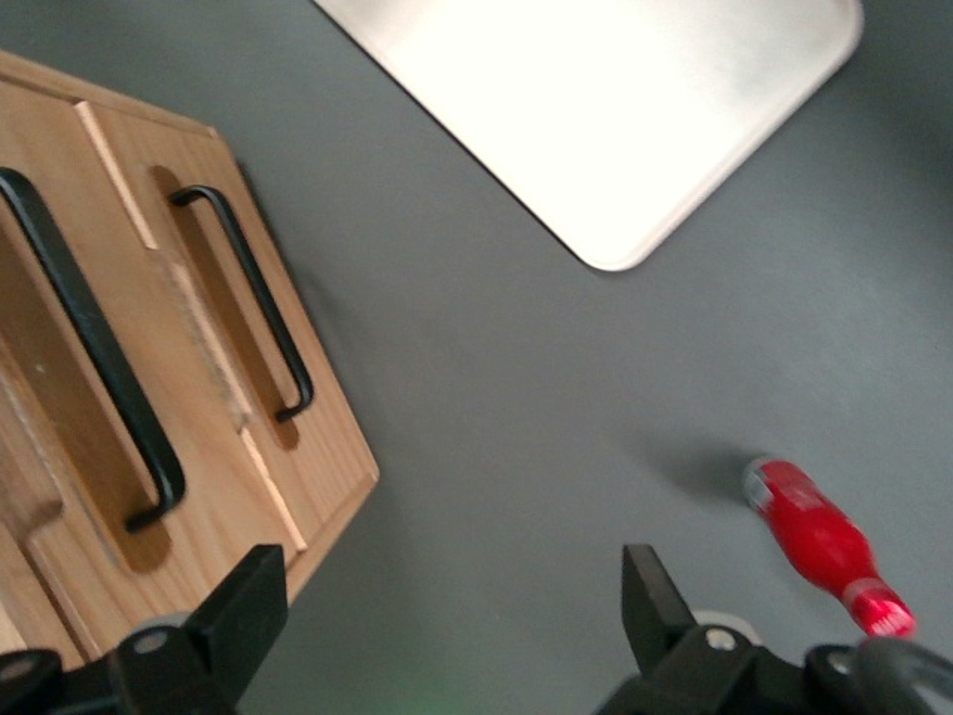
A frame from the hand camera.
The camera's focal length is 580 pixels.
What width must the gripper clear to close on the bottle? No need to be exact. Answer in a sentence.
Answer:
Measured across, the bottle comes to 0.05 meters.
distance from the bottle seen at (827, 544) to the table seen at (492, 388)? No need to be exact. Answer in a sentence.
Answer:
A straight line from the bottle to the table would be 0.28 meters long.
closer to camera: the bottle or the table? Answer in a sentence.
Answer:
Comparing the bottle and the table, the smaller distance from the camera belongs to the bottle.
